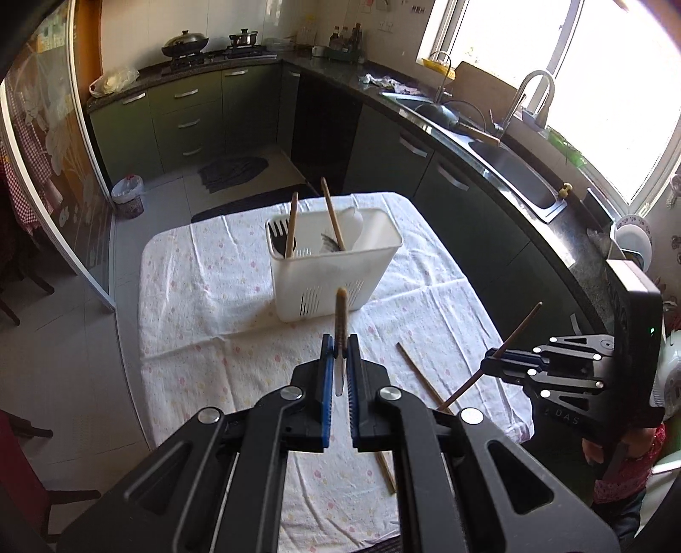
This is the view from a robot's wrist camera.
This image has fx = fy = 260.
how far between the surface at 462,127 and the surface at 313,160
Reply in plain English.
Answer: Straight-line distance, the surface at 462,127 to the surface at 313,160: 90.7 centimetres.
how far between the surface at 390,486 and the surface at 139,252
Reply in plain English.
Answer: Straight-line distance, the surface at 390,486 to the surface at 139,252: 156.9 centimetres.
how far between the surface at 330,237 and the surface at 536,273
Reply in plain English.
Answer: Straight-line distance, the surface at 330,237 to the surface at 536,273: 62.2 centimetres.
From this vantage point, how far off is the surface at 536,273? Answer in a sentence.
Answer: The surface at 536,273 has a depth from the camera of 57.2 centimetres.
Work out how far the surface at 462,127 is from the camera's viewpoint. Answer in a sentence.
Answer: Relative to the camera, the surface at 462,127 sits at a depth of 79.7 centimetres.
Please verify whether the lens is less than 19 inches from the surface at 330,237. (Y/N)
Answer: Y
